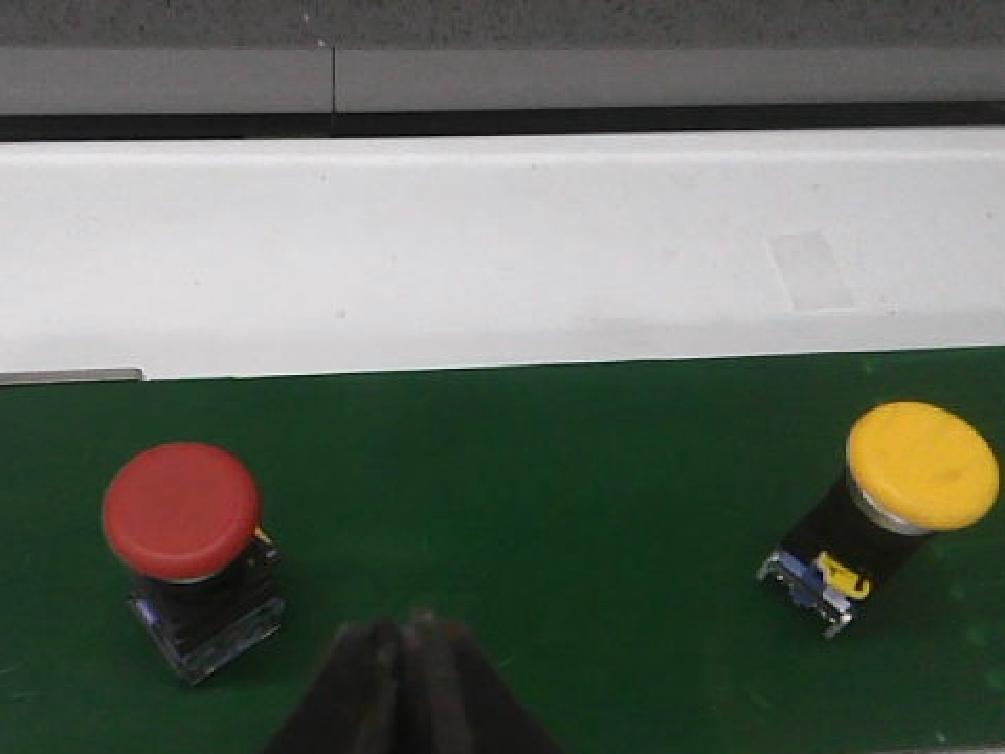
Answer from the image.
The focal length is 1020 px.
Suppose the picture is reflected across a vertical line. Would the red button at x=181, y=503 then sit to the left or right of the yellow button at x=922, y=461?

right

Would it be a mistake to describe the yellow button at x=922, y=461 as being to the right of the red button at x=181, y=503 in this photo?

no

